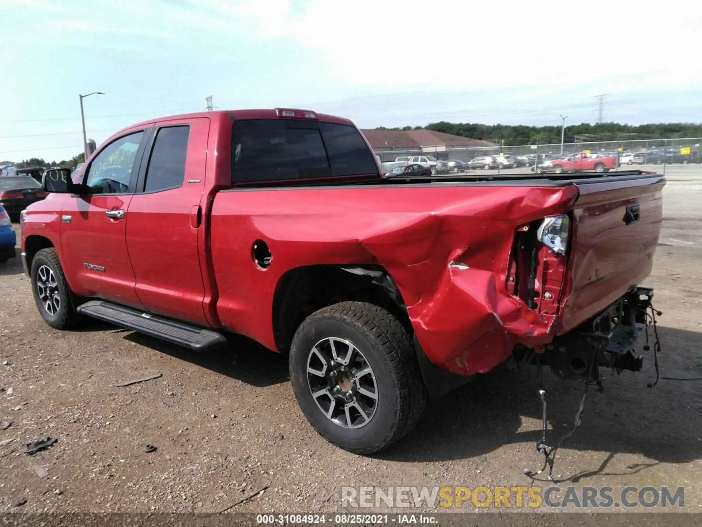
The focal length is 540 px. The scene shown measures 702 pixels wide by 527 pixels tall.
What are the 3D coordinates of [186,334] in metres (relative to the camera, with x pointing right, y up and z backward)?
(-1.23, -0.53, -4.05)

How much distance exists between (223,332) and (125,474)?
1347mm

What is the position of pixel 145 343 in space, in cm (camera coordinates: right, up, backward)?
(-201, -78, -529)

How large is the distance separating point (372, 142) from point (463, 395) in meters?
62.3

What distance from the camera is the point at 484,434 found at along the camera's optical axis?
339 centimetres

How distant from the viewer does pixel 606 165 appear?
1171 inches

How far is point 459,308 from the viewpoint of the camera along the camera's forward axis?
2598mm

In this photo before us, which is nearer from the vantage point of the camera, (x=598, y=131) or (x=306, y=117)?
(x=306, y=117)

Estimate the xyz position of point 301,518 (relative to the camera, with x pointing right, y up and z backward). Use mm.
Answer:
(-248, -1268, -2688)

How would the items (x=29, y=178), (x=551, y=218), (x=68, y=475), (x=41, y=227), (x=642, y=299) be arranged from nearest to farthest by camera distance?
(x=551, y=218), (x=68, y=475), (x=642, y=299), (x=41, y=227), (x=29, y=178)

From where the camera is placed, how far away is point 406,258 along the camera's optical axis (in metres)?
2.73

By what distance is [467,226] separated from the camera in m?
2.55

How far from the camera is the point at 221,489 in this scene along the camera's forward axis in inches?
115

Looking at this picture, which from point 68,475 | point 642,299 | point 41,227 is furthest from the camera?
point 41,227

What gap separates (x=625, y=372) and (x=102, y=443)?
12.6 ft

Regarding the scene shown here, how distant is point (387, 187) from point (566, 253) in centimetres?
97

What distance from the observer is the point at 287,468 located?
10.2 ft

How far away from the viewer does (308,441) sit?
3383 millimetres

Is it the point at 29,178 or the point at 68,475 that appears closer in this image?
the point at 68,475

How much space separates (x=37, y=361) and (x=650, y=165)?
116 feet

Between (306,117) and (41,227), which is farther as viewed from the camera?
(41,227)

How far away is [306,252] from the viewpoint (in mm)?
3154

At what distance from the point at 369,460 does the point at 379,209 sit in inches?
57.9
